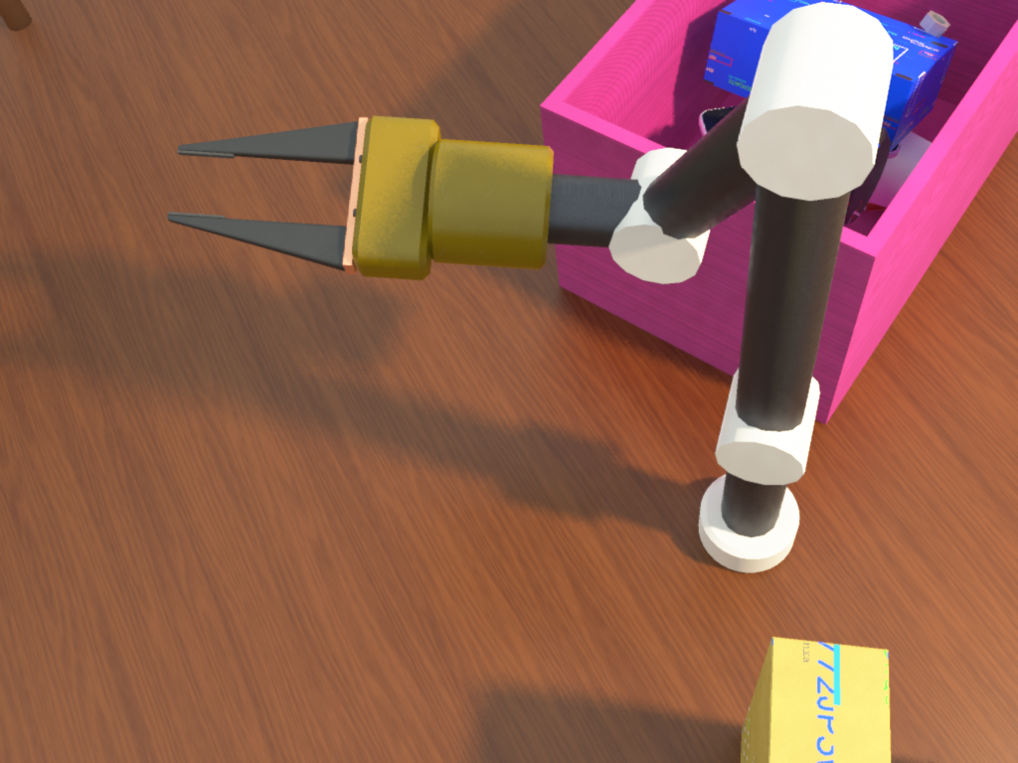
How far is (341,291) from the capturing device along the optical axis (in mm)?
996

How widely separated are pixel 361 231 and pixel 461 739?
37.5 centimetres

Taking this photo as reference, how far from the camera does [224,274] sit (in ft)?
3.348

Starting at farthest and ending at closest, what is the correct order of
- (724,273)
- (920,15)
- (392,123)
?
1. (920,15)
2. (724,273)
3. (392,123)

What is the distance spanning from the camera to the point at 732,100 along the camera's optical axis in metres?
1.063

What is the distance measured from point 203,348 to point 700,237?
521mm

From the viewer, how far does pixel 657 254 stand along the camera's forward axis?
64.2 cm

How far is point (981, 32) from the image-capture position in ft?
3.136

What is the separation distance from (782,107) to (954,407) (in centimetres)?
52.6

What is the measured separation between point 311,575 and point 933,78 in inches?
24.55

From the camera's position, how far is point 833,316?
2.501 feet

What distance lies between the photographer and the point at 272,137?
0.665 metres

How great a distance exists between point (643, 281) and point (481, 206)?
28.8 cm

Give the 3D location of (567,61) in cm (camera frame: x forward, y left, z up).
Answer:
(111.9, -6.0, 32.8)

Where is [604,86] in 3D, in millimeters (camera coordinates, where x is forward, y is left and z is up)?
(833, -73, 224)

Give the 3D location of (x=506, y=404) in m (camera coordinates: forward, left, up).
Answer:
(0.917, 0.002, -0.020)

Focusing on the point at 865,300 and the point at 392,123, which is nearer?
the point at 392,123

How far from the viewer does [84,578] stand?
0.874 meters

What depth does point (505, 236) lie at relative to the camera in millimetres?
629

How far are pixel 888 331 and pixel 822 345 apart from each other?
14.9 centimetres

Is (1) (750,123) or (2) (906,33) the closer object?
(1) (750,123)

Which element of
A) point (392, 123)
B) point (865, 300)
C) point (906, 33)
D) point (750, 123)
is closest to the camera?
point (750, 123)
